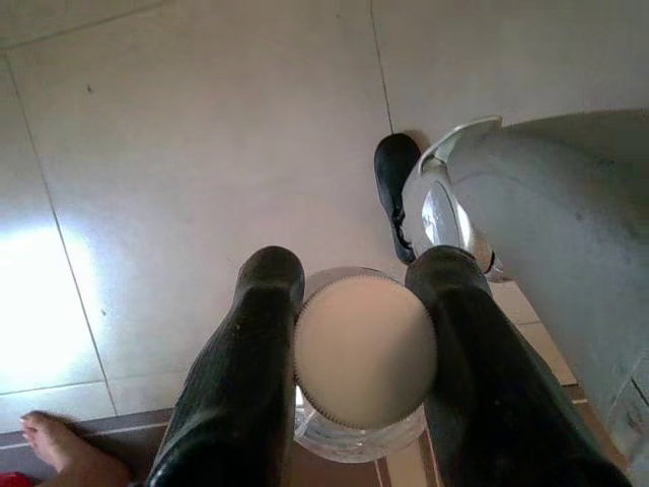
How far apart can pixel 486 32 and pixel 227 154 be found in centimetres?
39.6

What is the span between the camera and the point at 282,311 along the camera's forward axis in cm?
7.3

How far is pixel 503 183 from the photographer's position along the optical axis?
0.178m

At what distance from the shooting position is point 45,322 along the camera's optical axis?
698 millimetres

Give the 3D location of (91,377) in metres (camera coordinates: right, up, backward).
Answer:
(-0.408, -0.234, -0.710)

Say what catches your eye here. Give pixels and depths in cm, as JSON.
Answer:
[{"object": "cream ribbed lid", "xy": [365, 350], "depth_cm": 7.4}, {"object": "pale tiled floor", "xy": [182, 152], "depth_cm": 61.2}]

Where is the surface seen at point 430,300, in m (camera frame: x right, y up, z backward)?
(0.020, -0.011, -0.080)

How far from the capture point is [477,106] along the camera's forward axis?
0.579 metres

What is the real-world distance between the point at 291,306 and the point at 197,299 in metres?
0.623

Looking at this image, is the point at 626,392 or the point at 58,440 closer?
the point at 626,392

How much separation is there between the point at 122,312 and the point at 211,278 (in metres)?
0.170

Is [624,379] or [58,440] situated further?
[58,440]

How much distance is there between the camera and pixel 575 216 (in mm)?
128

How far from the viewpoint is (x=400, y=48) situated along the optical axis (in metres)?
0.578

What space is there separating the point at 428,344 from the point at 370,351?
0.011 meters

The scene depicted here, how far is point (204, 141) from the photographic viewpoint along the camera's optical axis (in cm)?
60.6

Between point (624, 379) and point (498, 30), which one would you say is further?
point (498, 30)

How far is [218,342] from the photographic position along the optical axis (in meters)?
0.066
